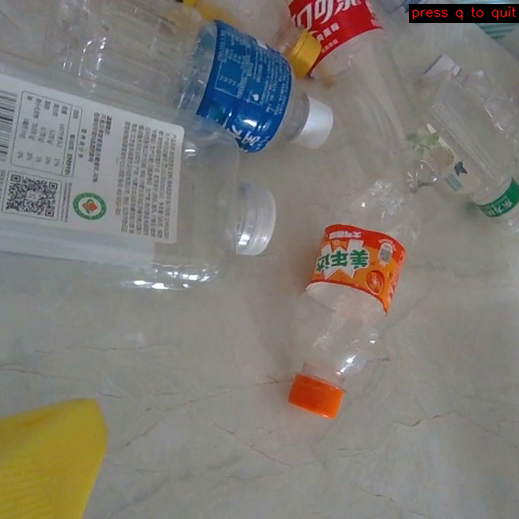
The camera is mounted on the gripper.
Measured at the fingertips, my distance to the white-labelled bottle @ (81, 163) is 0.15 m.
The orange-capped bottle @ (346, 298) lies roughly 0.15 m from the fingertips.
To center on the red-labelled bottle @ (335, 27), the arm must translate right.
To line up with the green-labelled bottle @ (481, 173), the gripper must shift right.
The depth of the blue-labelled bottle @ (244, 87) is 0.22 m.
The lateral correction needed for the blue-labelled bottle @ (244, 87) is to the left.
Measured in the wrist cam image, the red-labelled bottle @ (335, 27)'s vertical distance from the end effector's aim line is 0.09 m up.
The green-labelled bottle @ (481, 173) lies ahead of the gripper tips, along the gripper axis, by 0.29 m.
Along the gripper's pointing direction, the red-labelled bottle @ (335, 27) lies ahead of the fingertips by 0.26 m.
